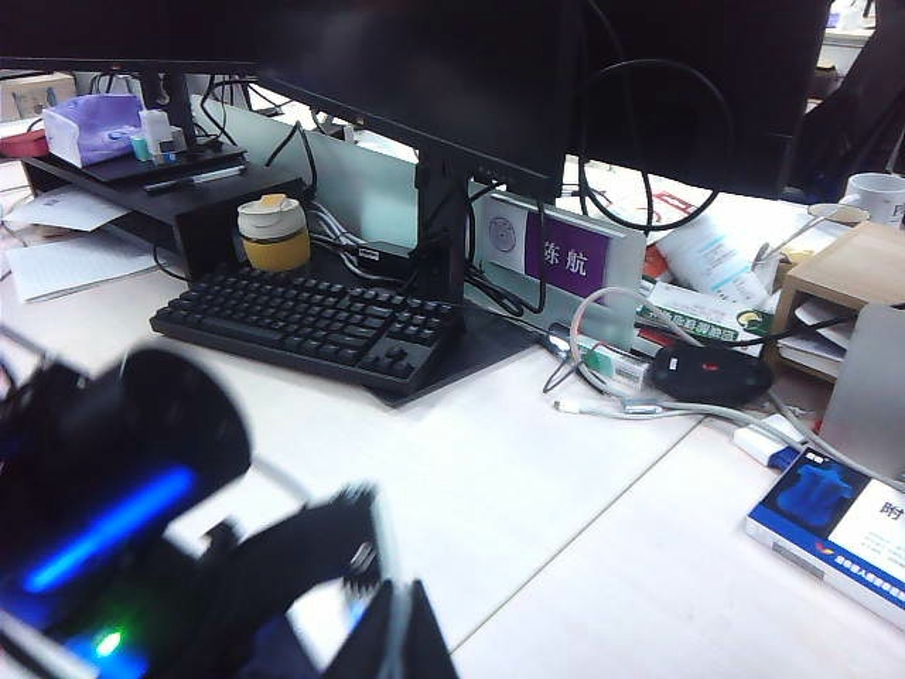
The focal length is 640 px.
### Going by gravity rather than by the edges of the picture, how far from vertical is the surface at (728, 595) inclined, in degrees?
90

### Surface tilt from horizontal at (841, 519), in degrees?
12

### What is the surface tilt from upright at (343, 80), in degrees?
3

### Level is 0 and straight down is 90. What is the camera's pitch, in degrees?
32

